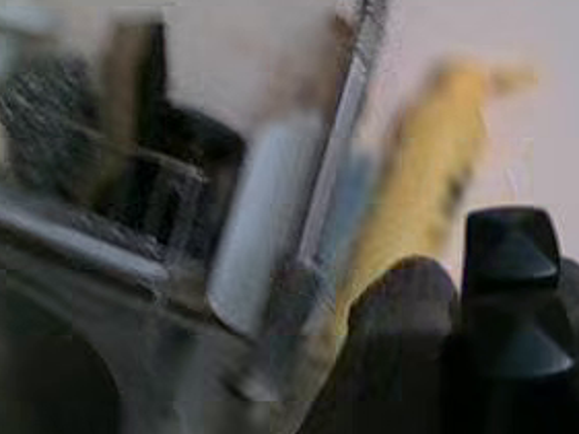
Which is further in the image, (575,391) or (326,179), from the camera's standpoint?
(326,179)

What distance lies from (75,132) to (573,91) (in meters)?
0.314

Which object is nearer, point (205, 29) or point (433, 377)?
point (433, 377)

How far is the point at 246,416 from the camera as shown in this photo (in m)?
0.437

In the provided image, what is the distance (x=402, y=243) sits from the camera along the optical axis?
46.4 centimetres

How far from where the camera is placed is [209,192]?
52.7cm

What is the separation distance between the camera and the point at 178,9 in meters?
0.573

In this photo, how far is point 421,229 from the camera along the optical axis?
18.49 inches

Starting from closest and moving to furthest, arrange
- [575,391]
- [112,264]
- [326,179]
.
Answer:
1. [575,391]
2. [326,179]
3. [112,264]

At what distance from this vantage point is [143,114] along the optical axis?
0.523m

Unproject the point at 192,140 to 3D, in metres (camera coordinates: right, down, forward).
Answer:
(-0.057, -0.046, 0.520)

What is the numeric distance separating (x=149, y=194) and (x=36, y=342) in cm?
10.8

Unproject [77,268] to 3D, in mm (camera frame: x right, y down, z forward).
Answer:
(-132, 33, 550)

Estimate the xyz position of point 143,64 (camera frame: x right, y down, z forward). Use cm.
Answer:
(-8.6, -9.1, 51.7)

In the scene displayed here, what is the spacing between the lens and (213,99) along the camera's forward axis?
1.885 ft

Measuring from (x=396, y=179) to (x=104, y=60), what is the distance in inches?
7.94

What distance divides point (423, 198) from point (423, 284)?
38.6cm

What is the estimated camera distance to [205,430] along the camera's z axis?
40.9cm

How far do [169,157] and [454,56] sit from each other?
0.611 feet

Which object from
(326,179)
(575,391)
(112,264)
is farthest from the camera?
(112,264)

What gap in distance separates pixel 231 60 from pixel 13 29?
157 millimetres

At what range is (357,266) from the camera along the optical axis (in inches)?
17.75
